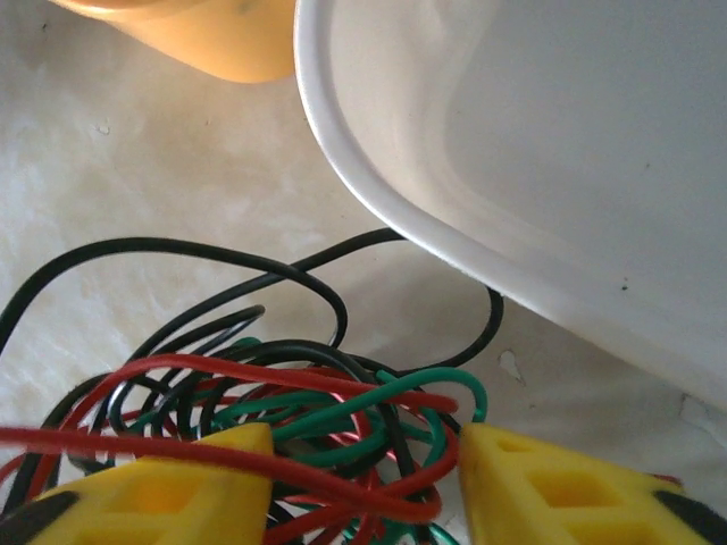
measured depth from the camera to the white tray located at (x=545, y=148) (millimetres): 136
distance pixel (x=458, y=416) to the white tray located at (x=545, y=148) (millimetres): 87
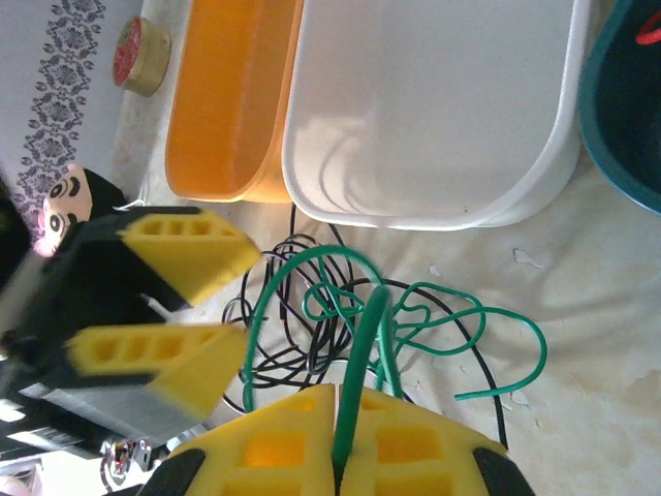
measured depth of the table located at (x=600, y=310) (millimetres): 187
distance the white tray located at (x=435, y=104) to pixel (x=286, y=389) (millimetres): 233
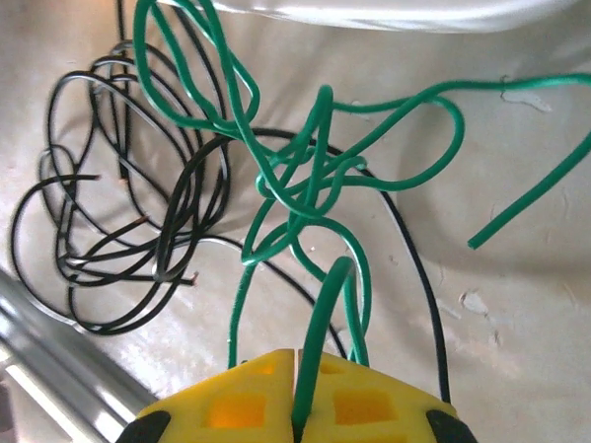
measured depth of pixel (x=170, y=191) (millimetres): 202
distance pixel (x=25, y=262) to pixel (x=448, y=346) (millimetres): 297
